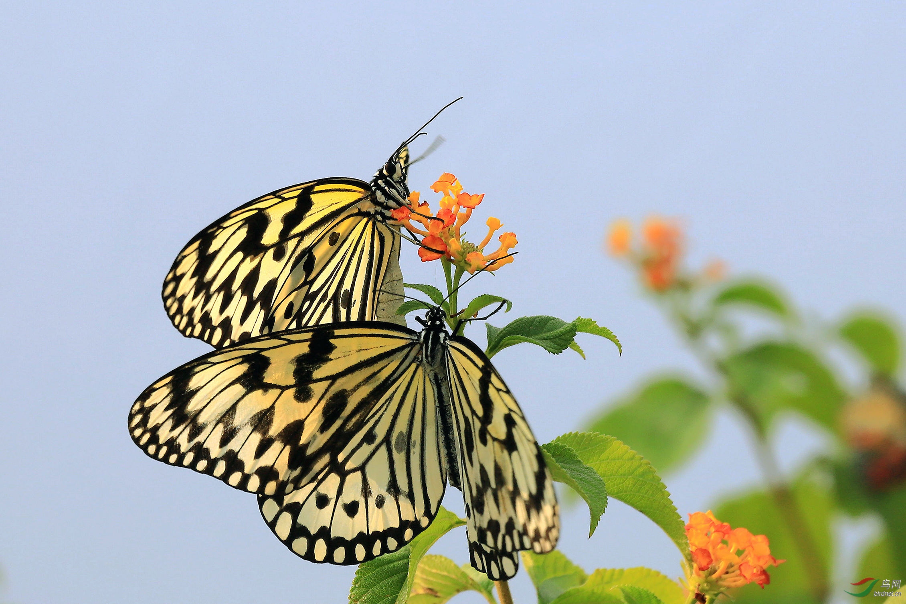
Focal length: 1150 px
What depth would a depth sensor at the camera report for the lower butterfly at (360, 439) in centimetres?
26.9
